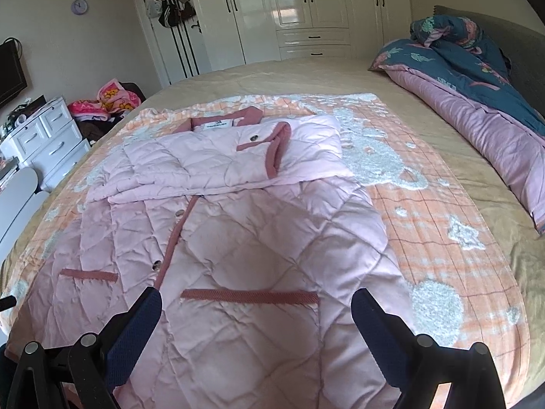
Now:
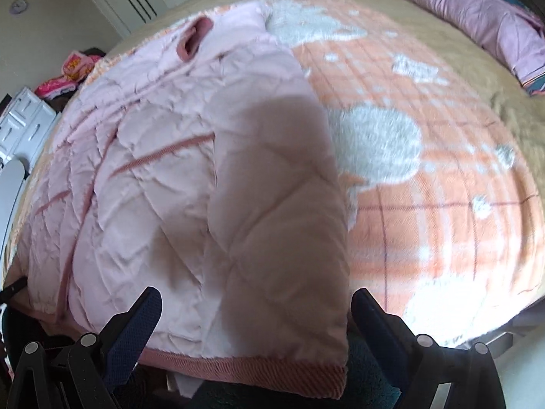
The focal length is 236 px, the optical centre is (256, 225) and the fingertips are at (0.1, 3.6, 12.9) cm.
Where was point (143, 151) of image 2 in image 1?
[231, 282]
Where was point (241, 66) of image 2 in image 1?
[331, 211]
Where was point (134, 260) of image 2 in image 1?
[237, 403]
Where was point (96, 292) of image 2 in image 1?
out of view
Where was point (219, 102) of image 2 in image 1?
[324, 263]
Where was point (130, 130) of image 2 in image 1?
[205, 241]
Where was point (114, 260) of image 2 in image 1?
[210, 398]
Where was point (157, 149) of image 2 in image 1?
[251, 289]
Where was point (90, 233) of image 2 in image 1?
[161, 351]
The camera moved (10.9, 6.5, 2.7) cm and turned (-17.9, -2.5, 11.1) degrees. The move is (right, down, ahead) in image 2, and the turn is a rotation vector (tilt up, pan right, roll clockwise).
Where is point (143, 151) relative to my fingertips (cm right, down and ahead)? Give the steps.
In image 1: (231, 282)
Lens distortion: too large to triangulate
Depth by eye ~ 21.9 cm
Right of the camera ~ -12.0 cm
Down from the camera ~ -7.8 cm
From the fingertips = (right, down, depth) - fingertips = (-12.0, -7.8, 21.9) - (0.1, 3.6, 12.9) = (-12.1, -11.4, 9.0) cm
Between the fingers? no
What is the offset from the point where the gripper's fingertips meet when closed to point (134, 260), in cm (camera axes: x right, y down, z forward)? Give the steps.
In image 1: (237, 403)
Lens distortion: too large to triangulate
Depth by eye ~ 15.9 cm
Right of the camera ~ -9.2 cm
Down from the camera ~ 2.7 cm
From the fingertips = (right, down, depth) - fingertips = (-9.2, 2.7, 15.9) - (0.1, 3.6, 12.9) = (-9.3, -0.9, 3.0) cm
Between the fingers? no
